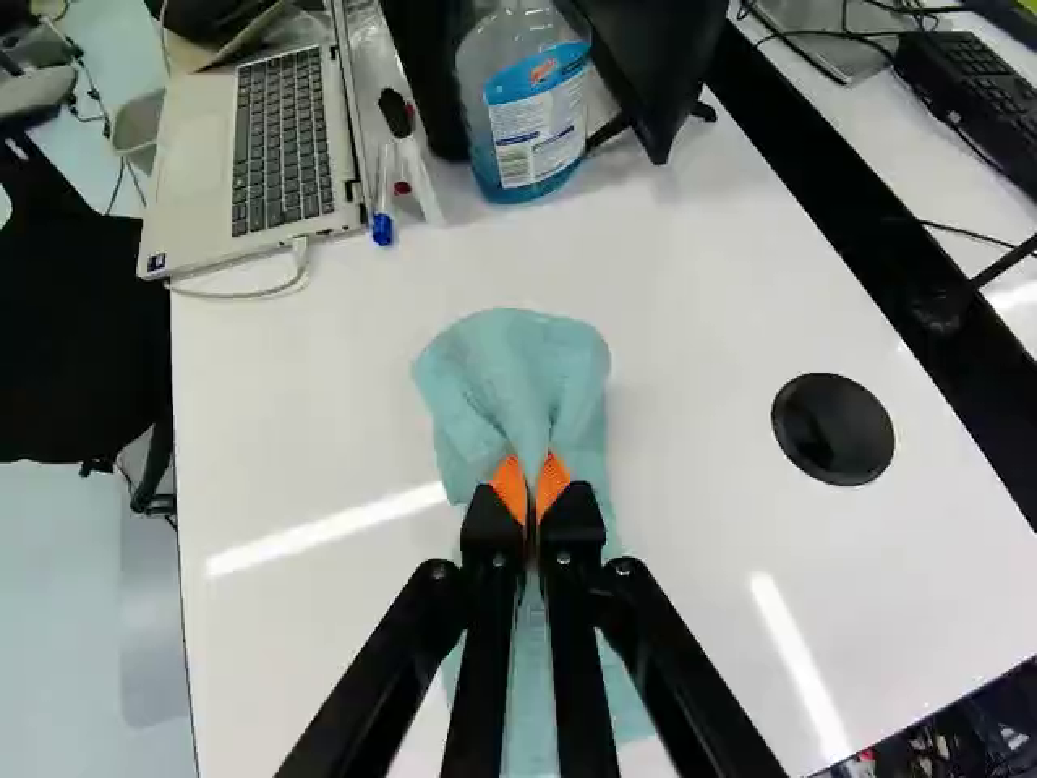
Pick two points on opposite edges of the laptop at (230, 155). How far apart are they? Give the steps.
Actual size: about 22.7 cm
Opposite edges: (152, 176), (355, 123)
Size in the image = sqrt((355 - 152)^2 + (176 - 123)^2) = 210 px
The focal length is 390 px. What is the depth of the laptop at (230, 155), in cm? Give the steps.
Distance from the camera = focal length * actual size / size in the image = 390 * 22.7 / 210 = 42.2 cm
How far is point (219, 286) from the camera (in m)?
0.369
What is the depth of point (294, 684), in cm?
25.5
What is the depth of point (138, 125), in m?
1.112
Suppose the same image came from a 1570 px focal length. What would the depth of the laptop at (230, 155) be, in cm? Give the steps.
Distance from the camera = focal length * actual size / size in the image = 1570 * 22.7 / 210 = 169.7 cm
